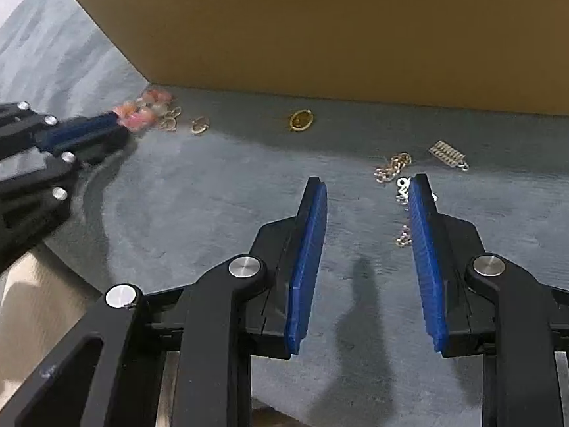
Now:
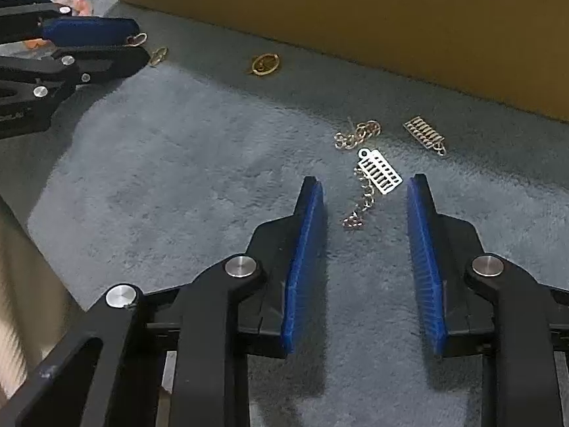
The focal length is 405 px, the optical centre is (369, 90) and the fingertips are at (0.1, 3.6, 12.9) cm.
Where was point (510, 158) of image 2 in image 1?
[521, 160]
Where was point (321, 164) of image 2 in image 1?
[367, 198]
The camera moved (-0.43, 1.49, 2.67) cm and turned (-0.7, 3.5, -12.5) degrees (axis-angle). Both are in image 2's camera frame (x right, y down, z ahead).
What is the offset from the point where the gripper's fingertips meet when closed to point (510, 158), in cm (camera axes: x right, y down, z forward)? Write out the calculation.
Same point in image 1: (521, 160)
Lens distortion: small
Without the rotation = (521, 160) rotated by (0.7, -3.5, 12.5) degrees = (476, 182)
Disparity in x = 476 - 510 = -34 px
Pixels from centre = 476 - 369 = 107 px
Depth = (focal length × move right - pixels from centre × move ahead) / disparity = (405 × (-0.43) - 107 × 2.67) / (-34) = (-174.15 - 285.69) / (-34) = -459.84 / (-34) = 13.5 cm
Right of the camera ≈ 5.0 cm
Down from the camera ≈ 2.4 cm
Offset = (right, down, depth) - fingertips = (5.0, 2.4, 13.5) - (0.1, 3.6, 12.9) = (4.9, -1.2, 0.6) cm
Between the fingers? maybe
